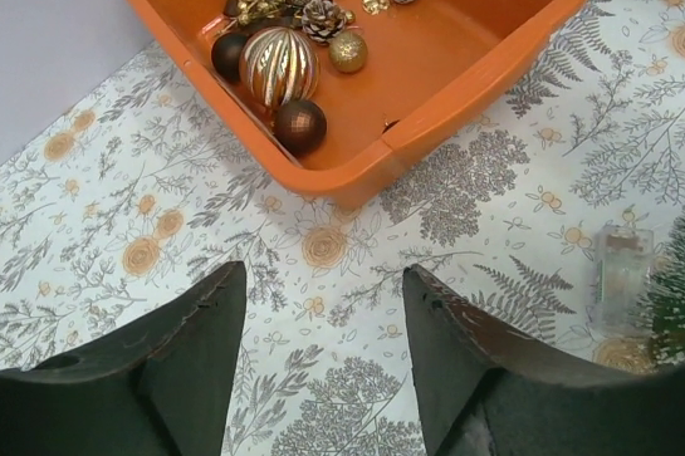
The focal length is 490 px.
1. Is the direct distance between the striped gold ball @ <280, 69> and the gripper's fingertips over 10 cm? Write 1 for yes and 0 for no.
1
2. Which lateral direction should the end effector move to get clear of the gold glitter ball @ <347, 47>?
left
3. Assuming the fingertips can cover 19 cm in a straight line, is the frosted pinecone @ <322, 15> close enough for them to reach? Write 1 for yes and 0 for no.
0
